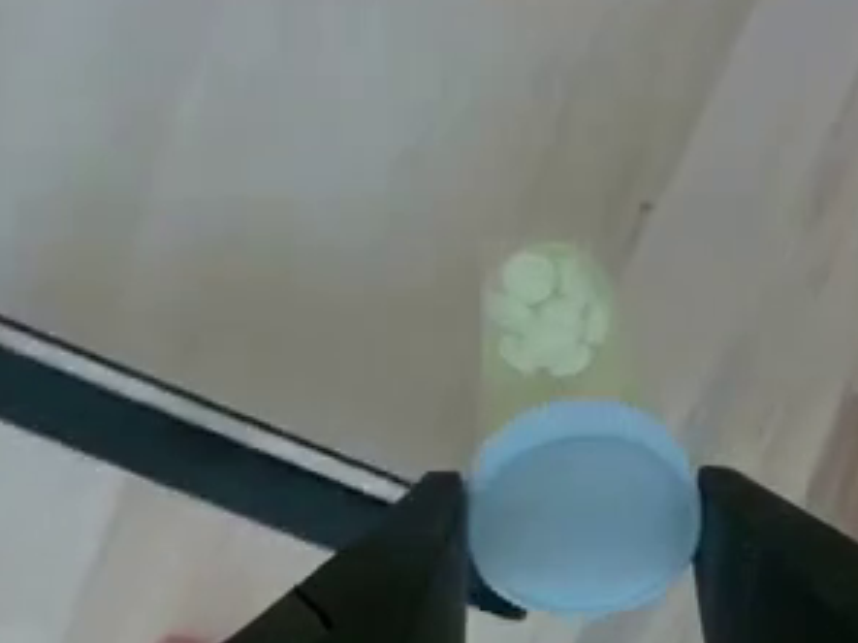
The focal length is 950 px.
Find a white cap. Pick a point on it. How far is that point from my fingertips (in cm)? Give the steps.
Where the fingertips would meet: at (576, 517), depth ≈ 11.0 cm
White cap: at (580, 484), depth ≈ 10.0 cm
Ahead = object depth - fingertip depth = 10.0 - 11.0 = -1.0 cm
Right of the fingertips ≈ 0.0 cm
Down from the fingertips ≈ -0.5 cm
Total distance = √(ahead² + right² + down²) = √((-1.0)² + 0.0² + (-0.5)²) = 1.1 cm
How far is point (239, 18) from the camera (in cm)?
16.1
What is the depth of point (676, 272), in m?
0.321
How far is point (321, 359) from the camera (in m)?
0.174
